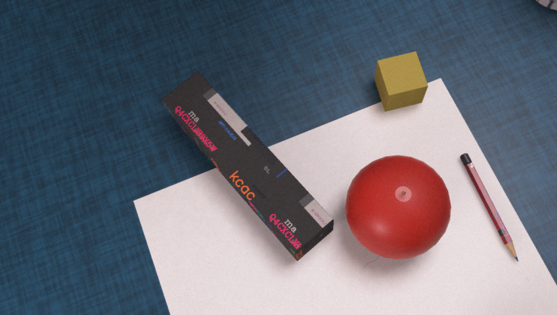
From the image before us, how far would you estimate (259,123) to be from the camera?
21.88 inches

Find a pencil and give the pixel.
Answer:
(488, 203)

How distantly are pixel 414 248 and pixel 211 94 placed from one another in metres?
0.216

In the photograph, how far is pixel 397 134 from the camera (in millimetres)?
542

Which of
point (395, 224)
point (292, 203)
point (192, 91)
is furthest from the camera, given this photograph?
point (192, 91)

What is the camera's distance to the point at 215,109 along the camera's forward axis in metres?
0.518

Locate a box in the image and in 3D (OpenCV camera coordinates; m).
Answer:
(249, 166), at (-0.024, 0.007, 0.499)

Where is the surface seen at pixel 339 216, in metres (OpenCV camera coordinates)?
(0.053, 0.052, 0.521)

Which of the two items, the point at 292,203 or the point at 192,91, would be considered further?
the point at 192,91

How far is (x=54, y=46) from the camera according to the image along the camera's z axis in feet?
1.966

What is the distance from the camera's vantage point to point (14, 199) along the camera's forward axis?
1.798 feet

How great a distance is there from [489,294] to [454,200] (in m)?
0.083

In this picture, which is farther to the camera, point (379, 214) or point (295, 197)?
point (295, 197)

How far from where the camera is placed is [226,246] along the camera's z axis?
52.0cm

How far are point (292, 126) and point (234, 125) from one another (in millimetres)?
65

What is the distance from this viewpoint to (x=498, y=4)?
57.9 cm

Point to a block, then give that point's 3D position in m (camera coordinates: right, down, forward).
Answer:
(400, 81), at (0.106, -0.066, 0.521)

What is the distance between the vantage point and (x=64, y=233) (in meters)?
0.534

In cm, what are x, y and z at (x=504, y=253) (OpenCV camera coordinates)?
(19.0, 8.1, 50.1)

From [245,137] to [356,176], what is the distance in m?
0.101
